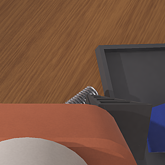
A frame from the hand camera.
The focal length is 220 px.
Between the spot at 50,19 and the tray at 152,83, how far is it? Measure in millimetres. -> 159 millimetres
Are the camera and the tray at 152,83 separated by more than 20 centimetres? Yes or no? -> Yes
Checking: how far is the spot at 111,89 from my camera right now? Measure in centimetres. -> 27.0 centimetres
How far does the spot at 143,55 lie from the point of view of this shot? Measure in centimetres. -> 31.5 centimetres
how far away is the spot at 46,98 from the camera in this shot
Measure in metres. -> 0.254 metres
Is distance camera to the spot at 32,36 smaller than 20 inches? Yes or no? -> Yes
